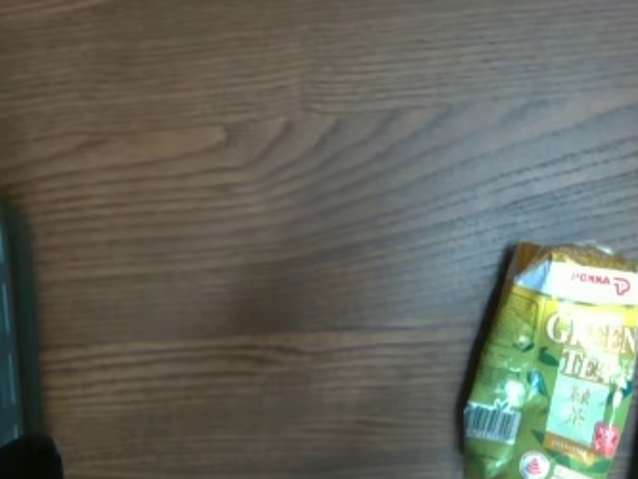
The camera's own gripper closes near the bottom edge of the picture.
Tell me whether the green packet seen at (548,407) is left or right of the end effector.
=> right
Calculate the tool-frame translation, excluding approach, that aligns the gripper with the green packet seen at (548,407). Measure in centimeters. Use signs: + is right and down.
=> (8.5, 13.5)
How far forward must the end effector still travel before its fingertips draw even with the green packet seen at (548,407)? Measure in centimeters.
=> 17.4
